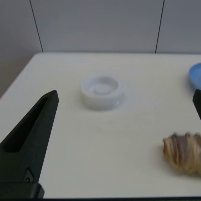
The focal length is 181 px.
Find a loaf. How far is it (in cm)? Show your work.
Position in the image: (188, 154)
Edge pixels: (191, 174), (197, 132)
Span in pixels = √((197 - 191)² + (174 - 132)²) = 42 px
Physical span ≈ 6.9 cm
Depth = focal length × physical span / span in pixels = 181 × 6.9 / 42 = 29.7 cm
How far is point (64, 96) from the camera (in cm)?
44.7
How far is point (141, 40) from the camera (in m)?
0.606
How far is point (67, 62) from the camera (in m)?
0.578
